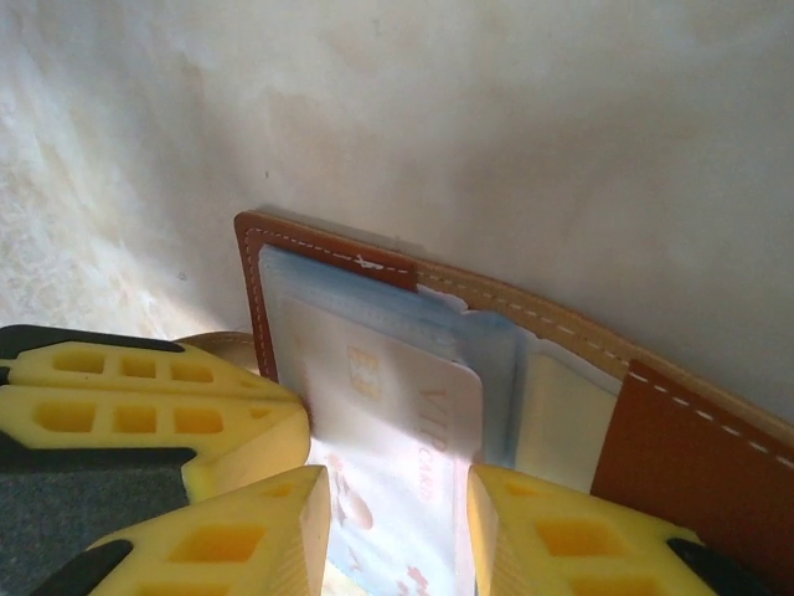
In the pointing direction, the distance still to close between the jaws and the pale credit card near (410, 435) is 0.4 inches.
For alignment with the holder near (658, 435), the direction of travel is right.
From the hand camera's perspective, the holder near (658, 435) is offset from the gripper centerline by 1.0 inches up.
